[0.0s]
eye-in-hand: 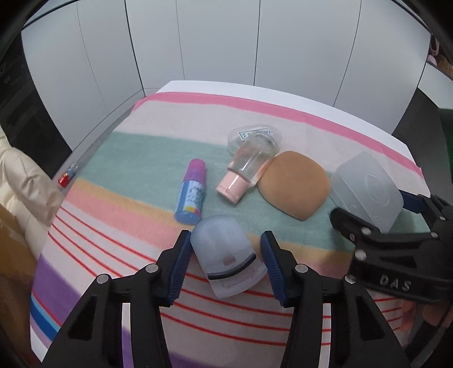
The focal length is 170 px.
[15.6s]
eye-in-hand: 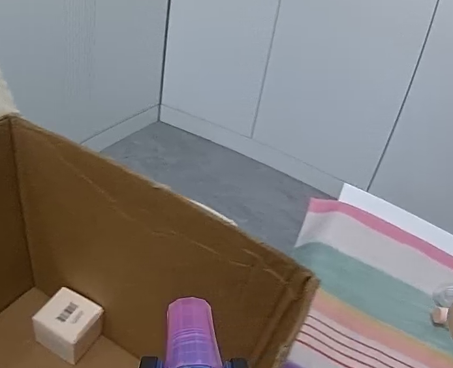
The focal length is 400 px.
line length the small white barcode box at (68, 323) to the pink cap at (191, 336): 10.6 inches.
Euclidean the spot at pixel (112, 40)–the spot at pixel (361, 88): 31.9 inches.
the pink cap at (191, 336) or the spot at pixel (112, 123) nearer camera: The pink cap at (191, 336).
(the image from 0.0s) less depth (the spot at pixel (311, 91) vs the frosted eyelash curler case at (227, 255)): The frosted eyelash curler case at (227, 255).
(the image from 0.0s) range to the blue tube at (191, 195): 5.0 inches.
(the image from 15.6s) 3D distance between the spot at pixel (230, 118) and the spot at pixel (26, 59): 30.7 inches.
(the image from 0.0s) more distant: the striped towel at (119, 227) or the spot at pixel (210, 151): The spot at pixel (210, 151).
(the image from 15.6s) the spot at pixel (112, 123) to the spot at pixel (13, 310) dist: 44.7 inches.
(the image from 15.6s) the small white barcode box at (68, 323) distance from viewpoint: 13.0 inches.
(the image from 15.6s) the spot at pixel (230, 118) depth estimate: 59.6 inches.
